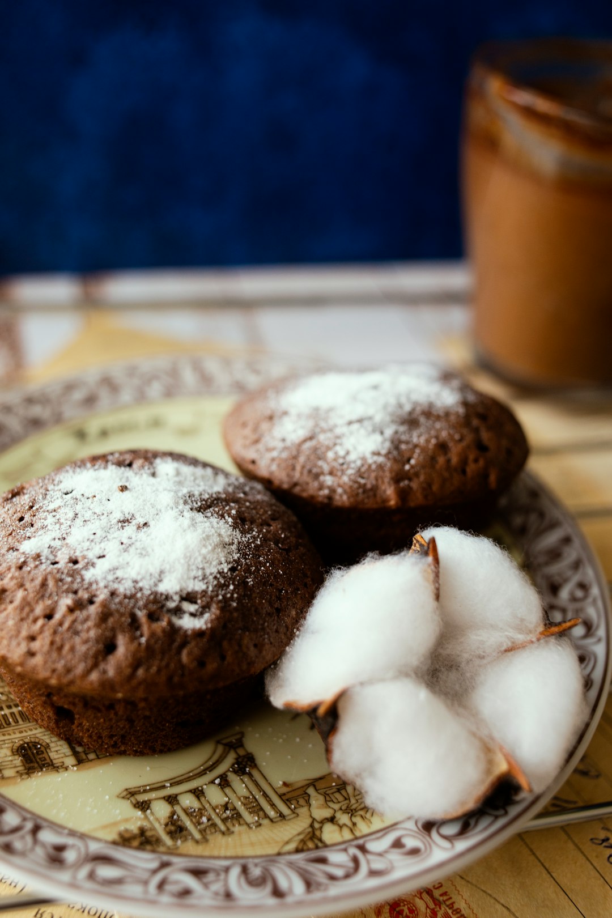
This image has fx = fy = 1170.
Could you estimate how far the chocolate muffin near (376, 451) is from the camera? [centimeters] 28.5 centimeters
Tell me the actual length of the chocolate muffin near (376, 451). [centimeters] 7.4 centimeters
